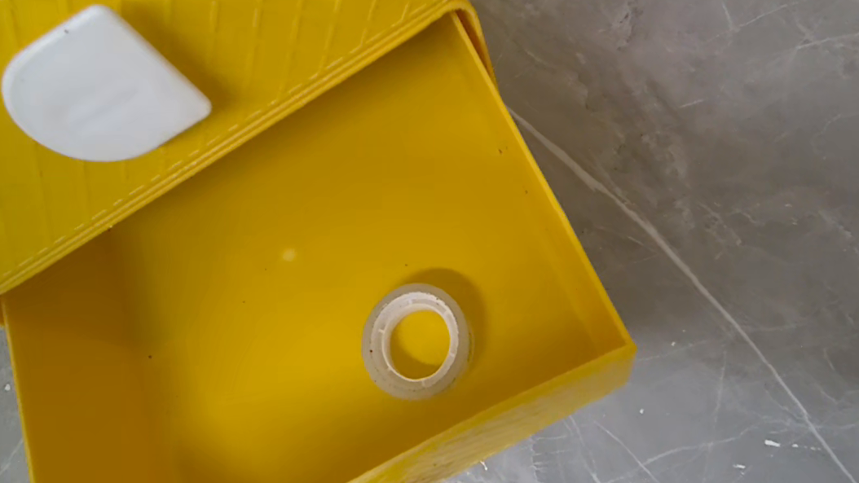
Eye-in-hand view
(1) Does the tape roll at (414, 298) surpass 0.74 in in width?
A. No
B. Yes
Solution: B.
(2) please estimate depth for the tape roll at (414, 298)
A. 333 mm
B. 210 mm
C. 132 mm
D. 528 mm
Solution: B.
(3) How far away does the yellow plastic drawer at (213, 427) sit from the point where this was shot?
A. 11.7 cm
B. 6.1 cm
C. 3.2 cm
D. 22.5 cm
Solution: D.
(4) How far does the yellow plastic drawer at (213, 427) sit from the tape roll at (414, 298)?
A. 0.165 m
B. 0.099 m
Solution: B.
